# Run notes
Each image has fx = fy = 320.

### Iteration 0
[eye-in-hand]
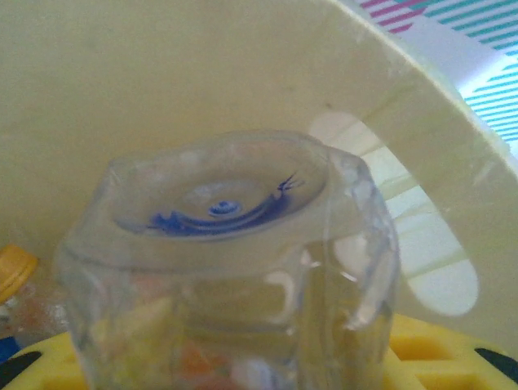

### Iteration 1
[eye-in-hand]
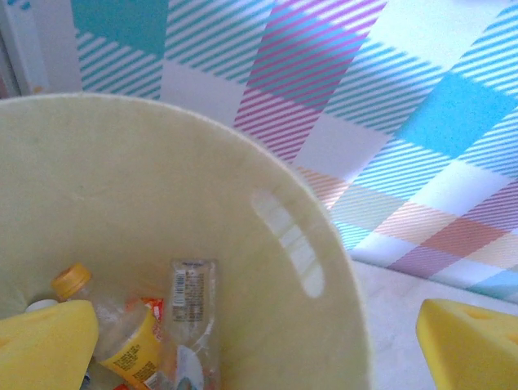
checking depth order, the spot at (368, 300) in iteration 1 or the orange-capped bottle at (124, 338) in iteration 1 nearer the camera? the orange-capped bottle at (124, 338) in iteration 1
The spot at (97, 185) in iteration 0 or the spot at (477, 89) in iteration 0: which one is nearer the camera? the spot at (97, 185) in iteration 0
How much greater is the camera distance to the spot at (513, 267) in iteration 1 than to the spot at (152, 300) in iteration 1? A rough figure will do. around 20 cm
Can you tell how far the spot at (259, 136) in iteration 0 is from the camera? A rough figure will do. around 14 cm
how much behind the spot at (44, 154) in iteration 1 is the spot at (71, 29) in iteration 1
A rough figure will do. around 10 cm
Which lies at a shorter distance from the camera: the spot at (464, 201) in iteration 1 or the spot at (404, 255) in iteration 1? the spot at (464, 201) in iteration 1
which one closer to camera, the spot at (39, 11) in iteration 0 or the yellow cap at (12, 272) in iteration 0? the spot at (39, 11) in iteration 0
